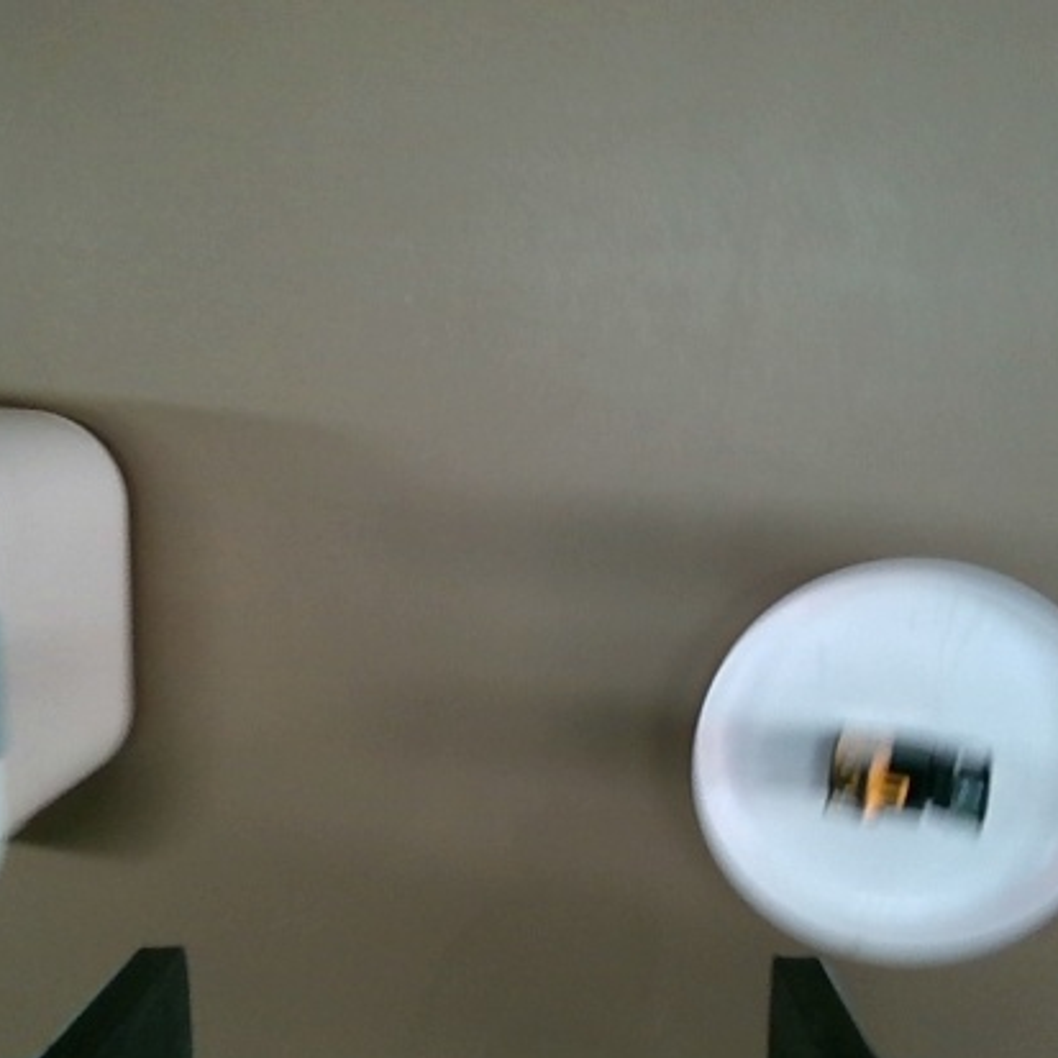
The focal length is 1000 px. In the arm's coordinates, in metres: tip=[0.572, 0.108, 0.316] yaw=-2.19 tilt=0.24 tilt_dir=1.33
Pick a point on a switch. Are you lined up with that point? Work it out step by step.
Switch: at (908, 777)
Where the gripper would land: (675, 610)
Offset right in the image ≈ 0.104 m
Offset up in the image ≈ -0.063 m
Image right, in the arm's axes = (cos(yaw), sin(yaw)) = (cos(-2.19), sin(-2.19)) = (-0.580, -0.814)
Image up, in the arm's axes = (-sin(yaw), cos(yaw)) = (0.814, -0.580)
Move = offset right × image right + offset up × image up = 0.104 × (-0.580, -0.814) + (-0.063) × (0.814, -0.580) = (-0.112, -0.048) m
Target = tip + move = (0.572, 0.108) + (-0.112, -0.048) = (0.460, 0.060) m
Length of the move = √((-0.112)² + (-0.048)²) = 0.122 m
Lined up (within 0.02 m)? 0.122 ≥ 0.02, so no
